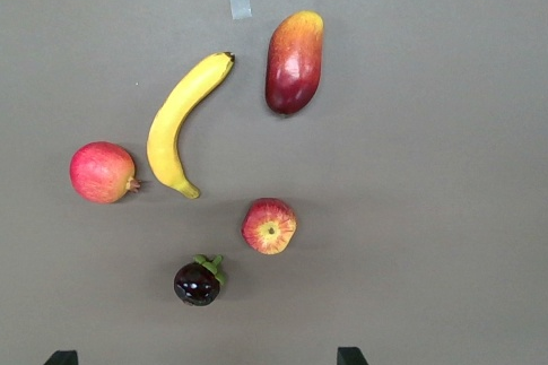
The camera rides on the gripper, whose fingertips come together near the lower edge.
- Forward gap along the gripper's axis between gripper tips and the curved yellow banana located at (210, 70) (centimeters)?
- 37.7 centimeters
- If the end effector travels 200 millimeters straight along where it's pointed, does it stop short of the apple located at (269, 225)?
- yes
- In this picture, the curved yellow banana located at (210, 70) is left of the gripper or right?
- left
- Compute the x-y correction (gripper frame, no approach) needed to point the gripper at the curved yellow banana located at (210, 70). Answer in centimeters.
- 2.4 centimeters to the left, then 17.7 centimeters up
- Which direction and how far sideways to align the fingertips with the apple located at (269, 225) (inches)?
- 1.9 inches to the right
